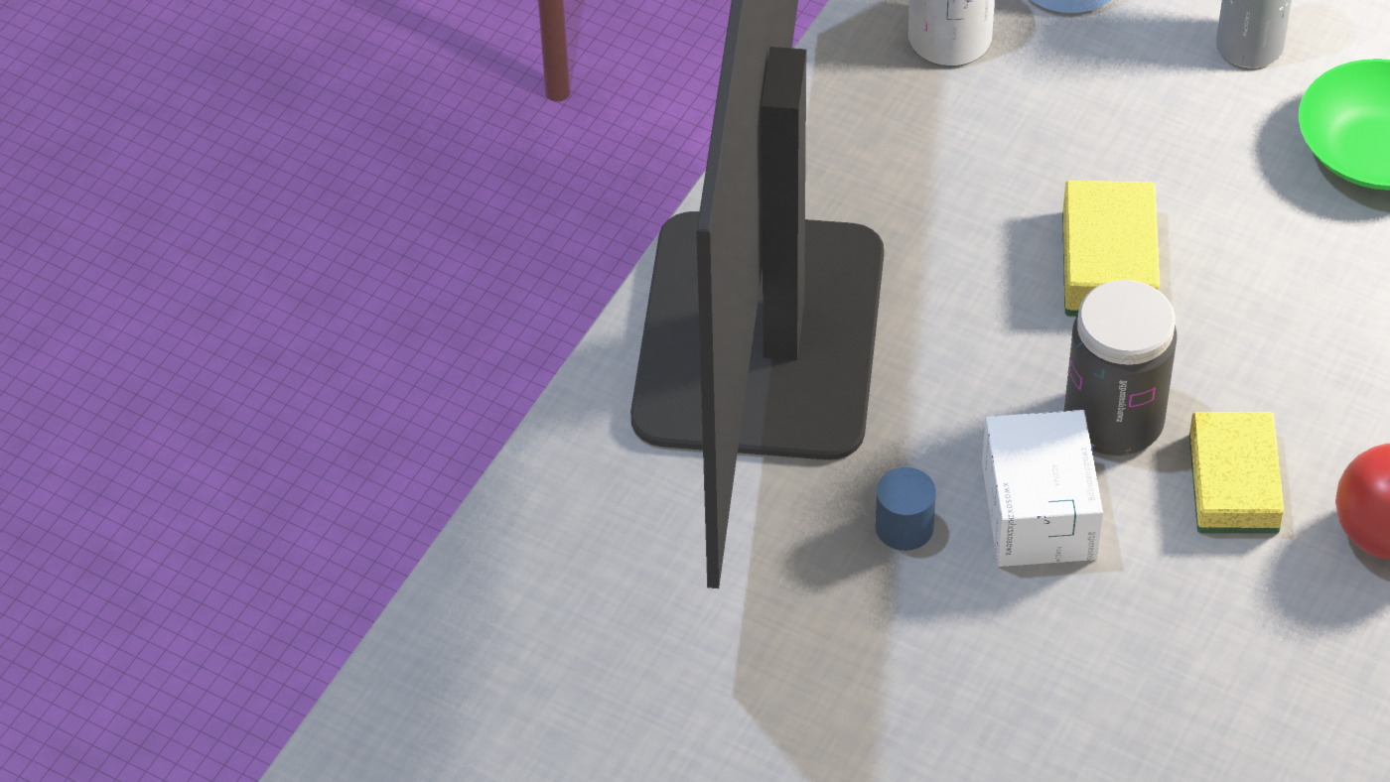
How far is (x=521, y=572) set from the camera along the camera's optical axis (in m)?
2.397

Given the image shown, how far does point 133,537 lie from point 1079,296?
1286mm

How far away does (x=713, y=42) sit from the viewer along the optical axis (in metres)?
3.858

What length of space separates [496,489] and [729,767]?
28.6 centimetres

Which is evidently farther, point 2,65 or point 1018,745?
point 2,65

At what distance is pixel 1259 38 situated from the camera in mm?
2648

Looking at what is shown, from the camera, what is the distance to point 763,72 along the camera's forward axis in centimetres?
229.6

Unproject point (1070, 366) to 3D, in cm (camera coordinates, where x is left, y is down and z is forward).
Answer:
(-26.5, -1.7, 241.2)

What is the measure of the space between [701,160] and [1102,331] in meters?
1.426

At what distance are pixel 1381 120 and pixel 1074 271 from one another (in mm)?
308

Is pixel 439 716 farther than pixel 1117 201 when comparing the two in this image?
No

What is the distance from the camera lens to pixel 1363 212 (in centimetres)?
258.6

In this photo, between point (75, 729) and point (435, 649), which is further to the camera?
point (75, 729)

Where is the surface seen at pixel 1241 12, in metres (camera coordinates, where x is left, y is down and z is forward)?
(-0.421, -0.291, 2.632)

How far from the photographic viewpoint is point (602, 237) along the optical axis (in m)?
3.683

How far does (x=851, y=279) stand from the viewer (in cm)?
254.2

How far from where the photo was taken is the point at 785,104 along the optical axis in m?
2.286
